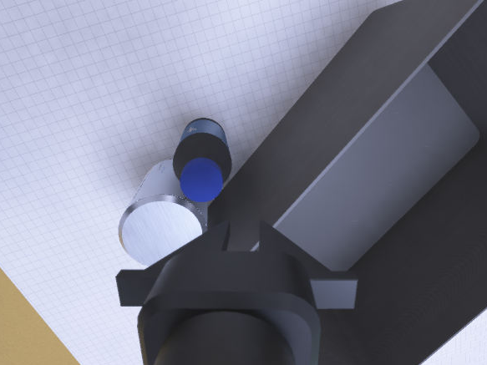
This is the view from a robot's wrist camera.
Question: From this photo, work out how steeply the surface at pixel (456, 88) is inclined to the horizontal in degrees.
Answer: 90 deg.

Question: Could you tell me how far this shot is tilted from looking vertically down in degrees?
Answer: 22 deg.

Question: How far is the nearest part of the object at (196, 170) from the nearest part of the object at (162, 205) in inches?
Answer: 0.3 inches.

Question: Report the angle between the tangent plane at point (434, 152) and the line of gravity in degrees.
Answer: 90 deg.

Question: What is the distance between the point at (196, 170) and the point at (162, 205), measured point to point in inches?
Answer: 2.2 inches.

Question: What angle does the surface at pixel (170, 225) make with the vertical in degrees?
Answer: 90 deg.

